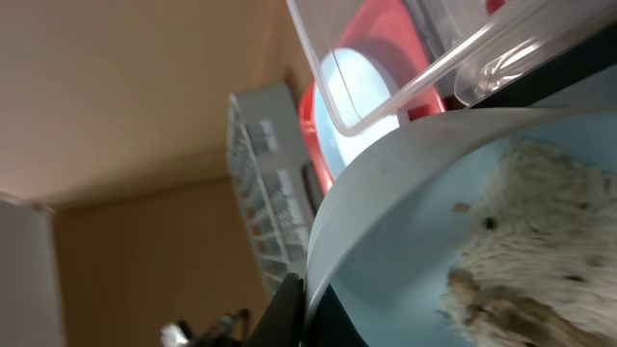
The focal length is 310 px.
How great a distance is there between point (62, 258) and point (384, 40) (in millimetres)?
1262

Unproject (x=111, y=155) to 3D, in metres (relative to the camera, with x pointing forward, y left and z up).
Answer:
(0.894, 0.558, 0.050)

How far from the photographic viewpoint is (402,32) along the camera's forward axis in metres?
0.253

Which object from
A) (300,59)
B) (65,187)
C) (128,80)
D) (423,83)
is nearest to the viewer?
(423,83)

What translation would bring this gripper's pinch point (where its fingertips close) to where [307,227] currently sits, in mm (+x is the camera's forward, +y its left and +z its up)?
(434, -3, -58)

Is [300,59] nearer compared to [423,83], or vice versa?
[423,83]

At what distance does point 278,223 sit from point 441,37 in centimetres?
38.1

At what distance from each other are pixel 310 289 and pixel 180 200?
1187 millimetres

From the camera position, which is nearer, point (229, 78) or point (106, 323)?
point (229, 78)

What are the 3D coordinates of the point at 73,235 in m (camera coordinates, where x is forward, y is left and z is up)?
(1.083, 0.810, -0.219)

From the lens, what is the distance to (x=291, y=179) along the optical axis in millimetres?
542

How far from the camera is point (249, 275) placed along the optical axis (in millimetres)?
1124

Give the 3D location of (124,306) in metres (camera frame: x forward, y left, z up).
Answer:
(1.045, 0.609, -0.452)

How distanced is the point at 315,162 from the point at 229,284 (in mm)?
781

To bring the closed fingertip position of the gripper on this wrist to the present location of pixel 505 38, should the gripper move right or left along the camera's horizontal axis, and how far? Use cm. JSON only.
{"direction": "right", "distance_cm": 11.8}

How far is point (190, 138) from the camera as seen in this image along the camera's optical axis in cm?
94.0

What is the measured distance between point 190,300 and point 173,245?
0.659ft

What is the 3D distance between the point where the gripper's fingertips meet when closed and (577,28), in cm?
17.1

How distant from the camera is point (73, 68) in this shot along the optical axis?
0.546 metres

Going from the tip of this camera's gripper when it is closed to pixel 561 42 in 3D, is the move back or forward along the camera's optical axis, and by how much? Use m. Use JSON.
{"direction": "forward", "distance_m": 0.058}

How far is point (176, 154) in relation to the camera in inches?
39.95

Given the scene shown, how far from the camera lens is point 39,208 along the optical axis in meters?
1.053

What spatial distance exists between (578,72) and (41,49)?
2.166ft

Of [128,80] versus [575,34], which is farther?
[128,80]

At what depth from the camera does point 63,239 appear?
1.075m

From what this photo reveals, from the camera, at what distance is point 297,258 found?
518mm

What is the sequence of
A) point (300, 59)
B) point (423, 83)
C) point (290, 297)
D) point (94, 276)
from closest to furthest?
point (290, 297) → point (423, 83) → point (300, 59) → point (94, 276)
